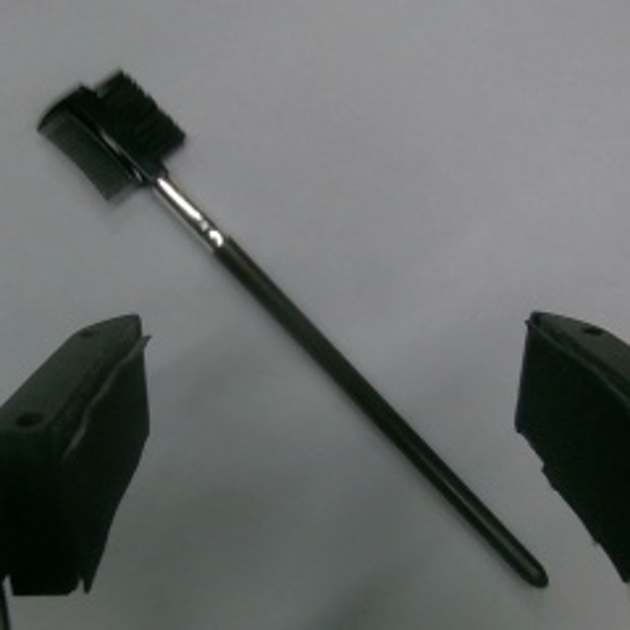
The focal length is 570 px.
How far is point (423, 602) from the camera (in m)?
0.14
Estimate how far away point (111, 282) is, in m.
0.14
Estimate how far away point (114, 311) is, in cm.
13.6
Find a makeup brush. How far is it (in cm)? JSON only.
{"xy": [106, 124], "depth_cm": 13.7}
